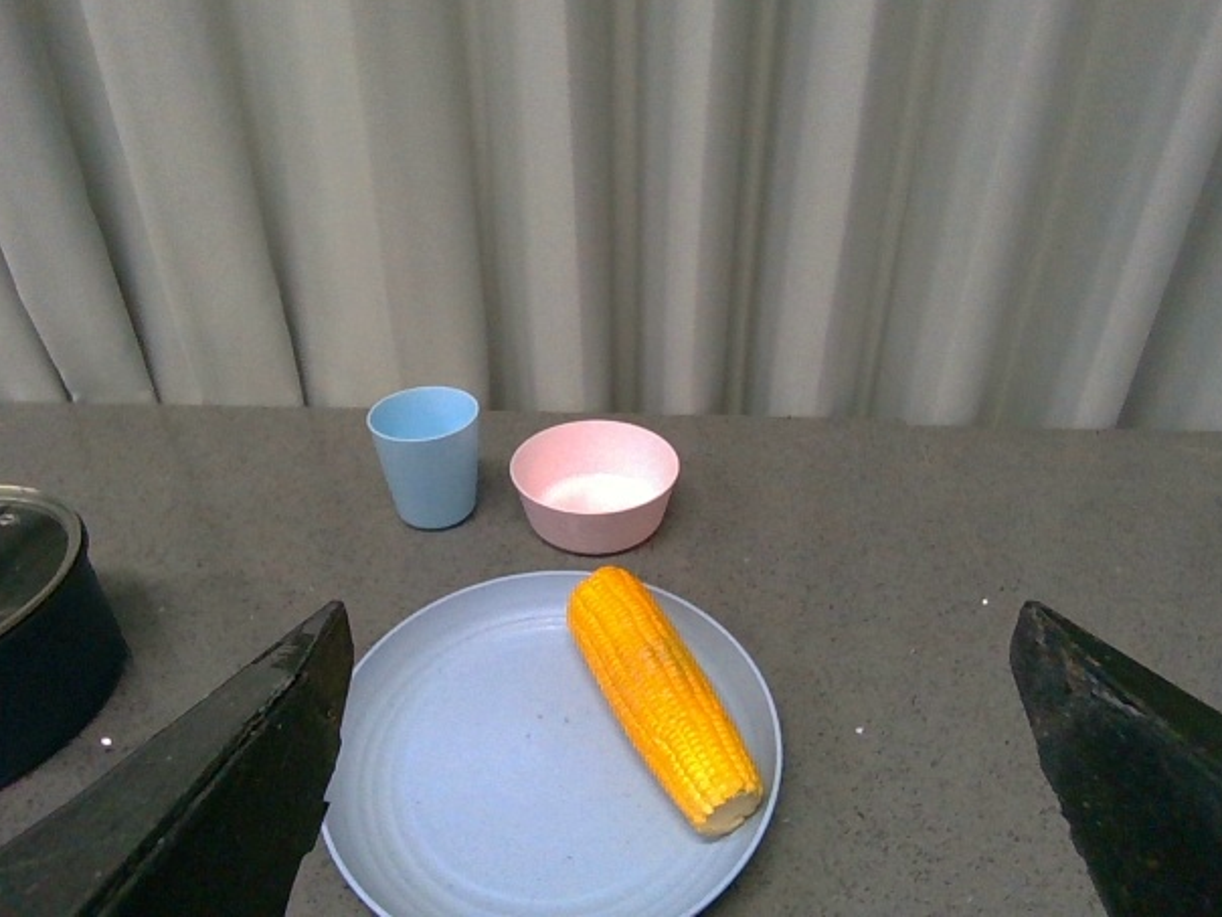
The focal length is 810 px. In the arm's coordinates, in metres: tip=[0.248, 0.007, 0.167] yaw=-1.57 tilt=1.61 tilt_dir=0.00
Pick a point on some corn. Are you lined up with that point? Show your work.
Corn: at (672, 715)
Spot straight below the gripper: below the image
Offset right in the image ~ 0.020 m
Offset up in the image ~ 0.198 m
Image right, in the arm's axes = (cos(yaw), sin(yaw)) = (cos(-1.57), sin(-1.57)) = (0.001, -1.000)
Image up, in the arm's axes = (-sin(yaw), cos(yaw)) = (1.000, 0.001)
Move = offset right * image right + offset up * image up = 0.020 * (0.001, -1.000) + 0.198 * (1.000, 0.001) = (0.198, -0.020) m
Goal = tip + move = (0.248, 0.007) + (0.198, -0.020) = (0.446, -0.013) m
Distance to move = sqrt(0.198**2 + (-0.020)**2) = 0.199 m
Lined up (within 0.02 m)? 0.199 >= 0.02, so no
